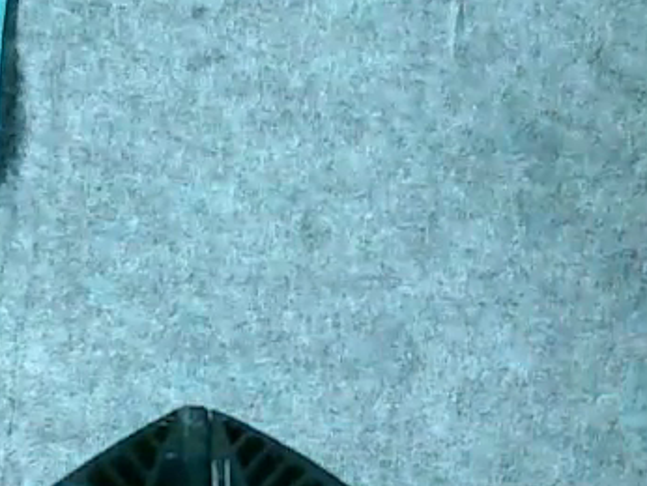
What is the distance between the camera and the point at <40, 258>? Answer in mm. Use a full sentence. The estimated depth of the point at <40, 258> from the camera is 252mm.
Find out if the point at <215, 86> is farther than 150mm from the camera yes
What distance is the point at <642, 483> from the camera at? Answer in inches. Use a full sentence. Measured from the camera, the point at <642, 483> is 10.8in away.
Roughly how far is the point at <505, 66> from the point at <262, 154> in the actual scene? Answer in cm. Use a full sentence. The distance separating the point at <505, 66> and the point at <262, 154> is roughly 7.5cm.
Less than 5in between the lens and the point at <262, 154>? no
